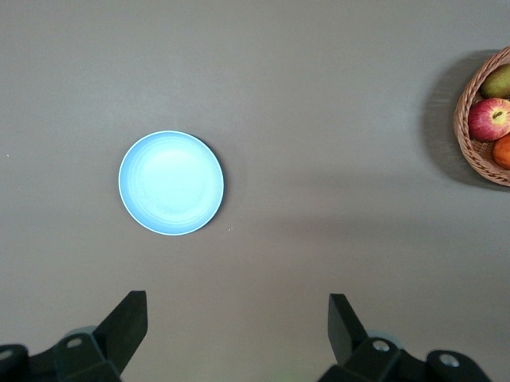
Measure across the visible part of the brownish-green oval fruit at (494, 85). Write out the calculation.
Real size ≈ 4.4 cm
Edge pixels: (494, 70), (494, 97)
Size in pixels = 97 - 70 = 27 px
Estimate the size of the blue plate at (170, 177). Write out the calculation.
Real size ≈ 19.7 cm
Edge pixels: (119, 183), (223, 183)
Size in pixels = 223 - 119 = 104 px
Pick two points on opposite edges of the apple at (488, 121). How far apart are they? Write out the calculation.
Real size ≈ 6.9 cm
Edge pixels: (488, 99), (488, 140)
Size in pixels = 140 - 99 = 41 px
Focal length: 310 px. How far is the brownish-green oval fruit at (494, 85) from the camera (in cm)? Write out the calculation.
Distance = focal length · real size / size in pixels = 310 · 4.4 / 27 = 50.5 cm
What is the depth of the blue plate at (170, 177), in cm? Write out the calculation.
Distance = focal length · real size / size in pixels = 310 · 19.7 / 104 = 58.7 cm
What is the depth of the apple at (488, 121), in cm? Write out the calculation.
Distance = focal length · real size / size in pixels = 310 · 6.9 / 41 = 52.2 cm
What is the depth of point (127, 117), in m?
0.583
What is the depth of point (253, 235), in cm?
62.2
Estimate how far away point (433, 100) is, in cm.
57.7
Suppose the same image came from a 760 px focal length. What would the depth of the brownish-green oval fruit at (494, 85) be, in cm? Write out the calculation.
Distance = focal length · real size / size in pixels = 760 · 4.4 / 27 = 123.9 cm
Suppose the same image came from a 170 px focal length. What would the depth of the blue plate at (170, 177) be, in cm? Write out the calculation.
Distance = focal length · real size / size in pixels = 170 · 19.7 / 104 = 32.2 cm
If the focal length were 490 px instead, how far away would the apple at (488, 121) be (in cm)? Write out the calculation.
Distance = focal length · real size / size in pixels = 490 · 6.9 / 41 = 82.5 cm
